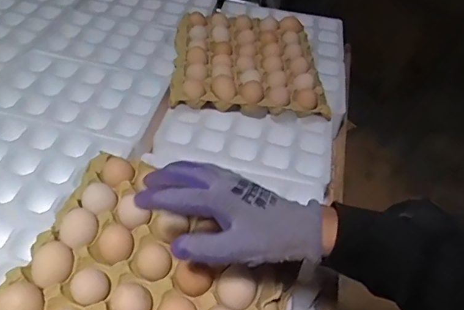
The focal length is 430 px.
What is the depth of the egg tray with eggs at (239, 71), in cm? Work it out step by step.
Edge pixels: (168, 99), (330, 108)
Real size ≈ 32.1 cm
Size in pixels = √((330 - 168)² + (108 - 99)²) = 162 px
Depth = focal length × real size / size in pixels = 430 × 32.1 / 162 = 85.2 cm
